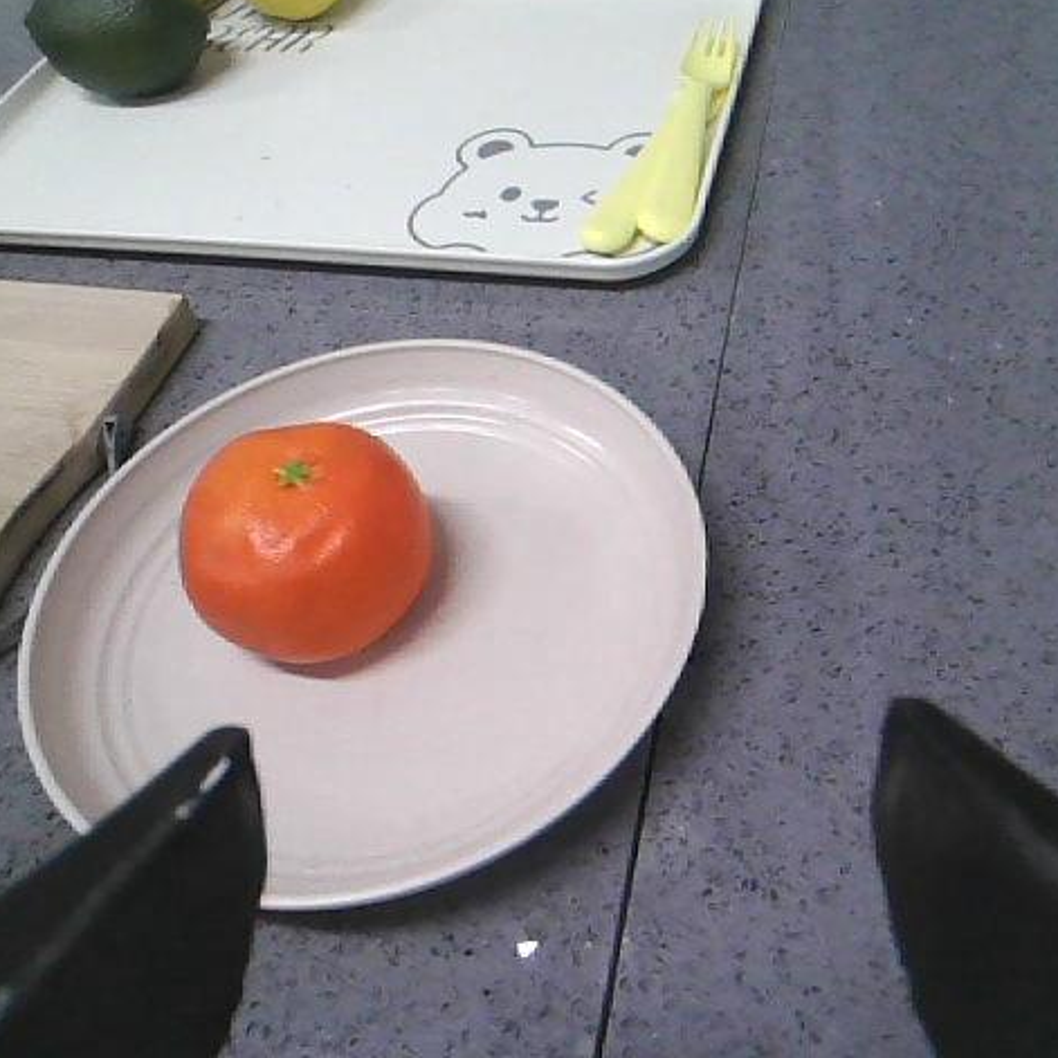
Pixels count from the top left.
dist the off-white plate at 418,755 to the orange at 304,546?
6.6 cm

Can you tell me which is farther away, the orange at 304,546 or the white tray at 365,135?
the white tray

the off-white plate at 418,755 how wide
19.2 cm

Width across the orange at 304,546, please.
6.9 cm

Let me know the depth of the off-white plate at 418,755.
30.4 cm

